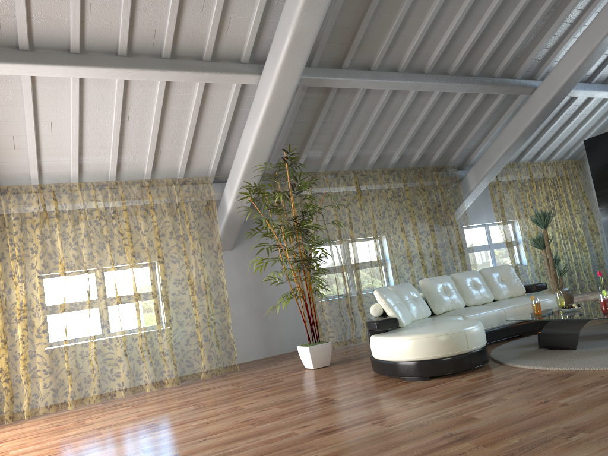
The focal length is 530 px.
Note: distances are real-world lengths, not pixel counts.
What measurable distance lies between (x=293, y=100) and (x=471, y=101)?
295 cm

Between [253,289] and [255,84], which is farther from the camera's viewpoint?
[253,289]

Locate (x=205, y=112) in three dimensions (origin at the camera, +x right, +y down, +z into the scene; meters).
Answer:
(-1.17, -1.37, 6.23)

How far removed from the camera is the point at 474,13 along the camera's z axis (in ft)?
21.1

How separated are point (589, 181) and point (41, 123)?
16.8 meters

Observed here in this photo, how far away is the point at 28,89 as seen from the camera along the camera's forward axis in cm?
511

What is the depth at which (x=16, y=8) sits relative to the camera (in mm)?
4456

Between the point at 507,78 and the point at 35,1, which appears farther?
the point at 507,78

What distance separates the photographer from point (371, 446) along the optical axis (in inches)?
111

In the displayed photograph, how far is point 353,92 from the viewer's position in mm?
6835

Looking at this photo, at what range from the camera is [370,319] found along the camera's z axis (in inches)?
195

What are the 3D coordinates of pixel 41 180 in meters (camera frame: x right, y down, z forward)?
(-3.10, -0.56, 6.22)

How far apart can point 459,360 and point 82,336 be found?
10898mm

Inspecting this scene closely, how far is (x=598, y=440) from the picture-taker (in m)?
2.38

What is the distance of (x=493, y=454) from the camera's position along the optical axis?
2.42 m

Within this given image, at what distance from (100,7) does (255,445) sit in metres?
3.98

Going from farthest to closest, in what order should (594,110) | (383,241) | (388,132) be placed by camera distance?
1. (383,241)
2. (594,110)
3. (388,132)

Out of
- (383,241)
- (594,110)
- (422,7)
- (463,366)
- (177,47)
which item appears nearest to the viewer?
(463,366)

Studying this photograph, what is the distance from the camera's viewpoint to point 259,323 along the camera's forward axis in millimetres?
7852

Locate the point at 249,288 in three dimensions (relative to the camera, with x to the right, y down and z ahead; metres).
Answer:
(-0.82, 0.90, 7.88)

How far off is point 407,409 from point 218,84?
13.5 ft

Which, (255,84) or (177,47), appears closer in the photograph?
(177,47)

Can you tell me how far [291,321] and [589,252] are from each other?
453 inches
